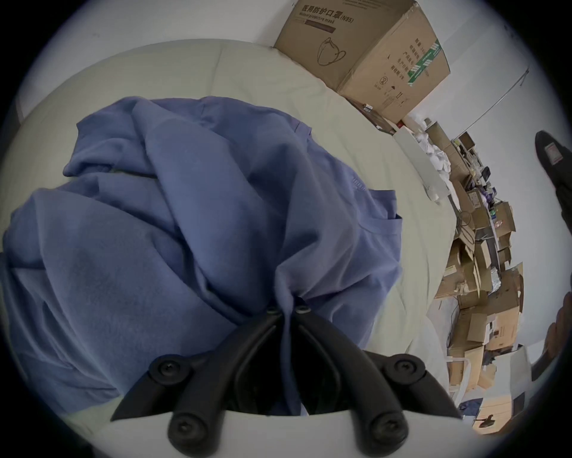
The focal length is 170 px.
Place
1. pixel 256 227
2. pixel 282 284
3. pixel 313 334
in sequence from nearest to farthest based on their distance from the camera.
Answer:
pixel 313 334 → pixel 282 284 → pixel 256 227

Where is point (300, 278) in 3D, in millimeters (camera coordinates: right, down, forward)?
(9, 29, 97)

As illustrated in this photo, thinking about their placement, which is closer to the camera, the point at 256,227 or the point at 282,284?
the point at 282,284

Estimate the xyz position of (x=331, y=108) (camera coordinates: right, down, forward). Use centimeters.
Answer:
(10.3, -27.6, 31.2)

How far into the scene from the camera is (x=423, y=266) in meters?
0.22

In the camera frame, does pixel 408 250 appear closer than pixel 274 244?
No

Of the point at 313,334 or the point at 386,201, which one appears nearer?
the point at 313,334

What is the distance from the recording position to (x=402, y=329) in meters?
0.16

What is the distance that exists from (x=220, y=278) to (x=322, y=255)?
66 mm

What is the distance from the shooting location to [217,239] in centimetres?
10.1

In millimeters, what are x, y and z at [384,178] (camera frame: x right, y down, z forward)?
(180, -93, 267)

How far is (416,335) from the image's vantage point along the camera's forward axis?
0.17 metres

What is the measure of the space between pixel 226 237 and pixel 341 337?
0.282 ft

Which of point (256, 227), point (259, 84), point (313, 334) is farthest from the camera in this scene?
point (259, 84)

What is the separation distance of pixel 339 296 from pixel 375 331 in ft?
0.24

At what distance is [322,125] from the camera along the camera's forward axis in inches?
9.83

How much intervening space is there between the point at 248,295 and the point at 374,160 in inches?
12.58

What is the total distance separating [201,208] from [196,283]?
0.162ft

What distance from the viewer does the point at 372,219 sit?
0.650 ft

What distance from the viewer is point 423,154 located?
15.81 inches

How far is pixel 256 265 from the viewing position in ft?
0.36

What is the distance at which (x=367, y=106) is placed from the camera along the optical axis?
19.66 inches

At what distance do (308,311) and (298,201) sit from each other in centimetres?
6.8
